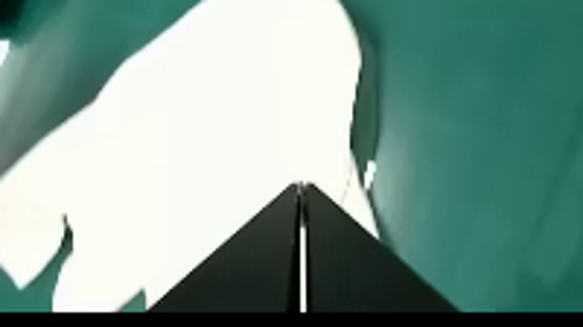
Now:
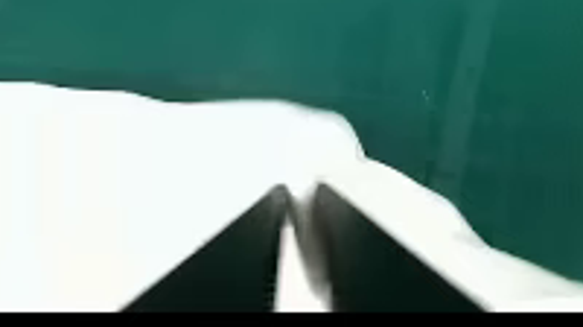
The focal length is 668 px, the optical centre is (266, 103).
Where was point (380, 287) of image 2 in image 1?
on the gripper
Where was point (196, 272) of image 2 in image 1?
on the gripper
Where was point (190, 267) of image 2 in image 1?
on the gripper
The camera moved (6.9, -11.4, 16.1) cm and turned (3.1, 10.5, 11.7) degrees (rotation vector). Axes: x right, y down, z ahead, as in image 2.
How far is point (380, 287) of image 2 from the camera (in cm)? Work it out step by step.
Match in image 1: it moves with the camera, so can't triangulate
Depth by eye ≈ 10.9 cm
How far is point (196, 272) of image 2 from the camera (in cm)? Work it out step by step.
Match in image 1: it moves with the camera, so can't triangulate
Depth by eye ≈ 11.6 cm
